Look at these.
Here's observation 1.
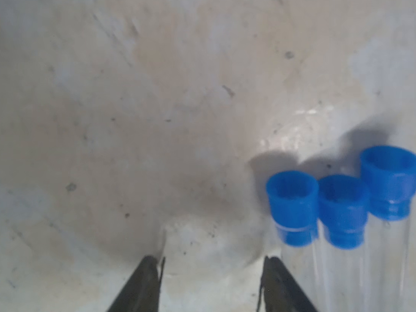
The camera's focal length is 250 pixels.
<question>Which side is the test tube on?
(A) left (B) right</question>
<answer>B</answer>
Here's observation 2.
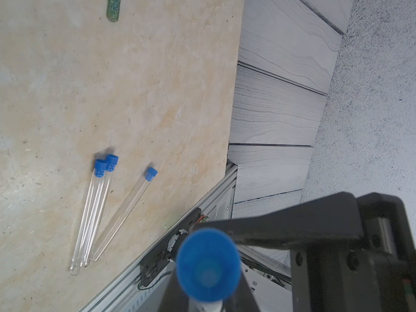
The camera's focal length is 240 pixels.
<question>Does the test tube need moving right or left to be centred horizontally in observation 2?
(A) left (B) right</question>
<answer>B</answer>
